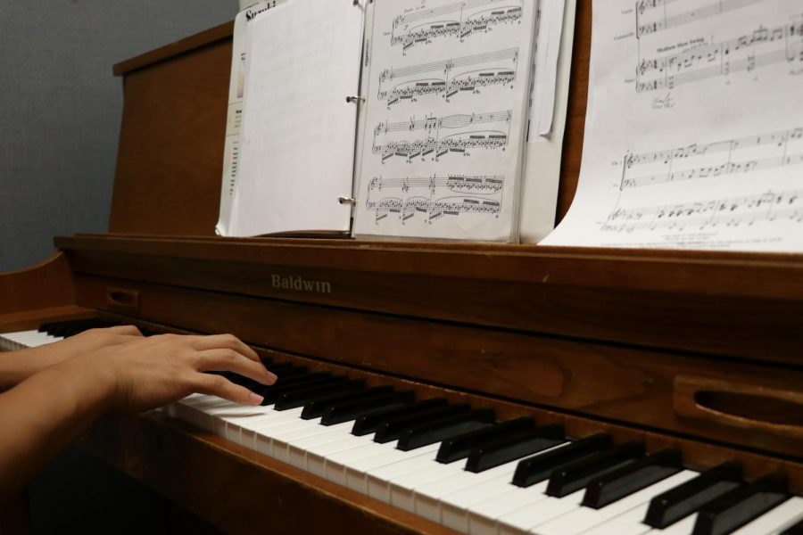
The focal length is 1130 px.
distance camera the black piano key at (444, 428)
Reply in plain English.
Answer:
The camera is 0.767 meters from the black piano key at (444, 428).
Tell me how wide the black piano key at (444, 428) is. Reply in plain English.
Answer:
My estimate is 0.013 meters.
